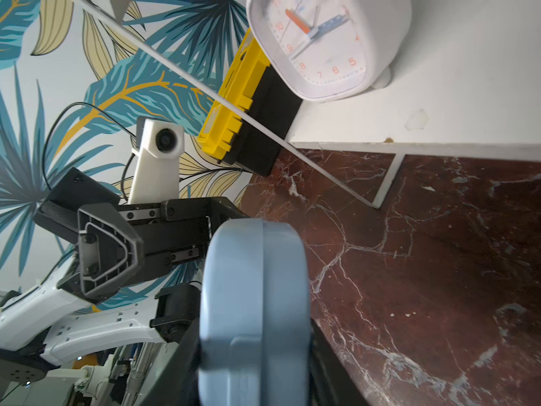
Depth estimate for the surface at (1, 146), please. I need it in centimeters.

46.3 cm

So how far away from us is the surface at (273, 214) in this picture? I need it in centimeters.

51.1 cm

Relative to the camera, is the surface at (217, 204) nearer than the surface at (144, 59)?

Yes

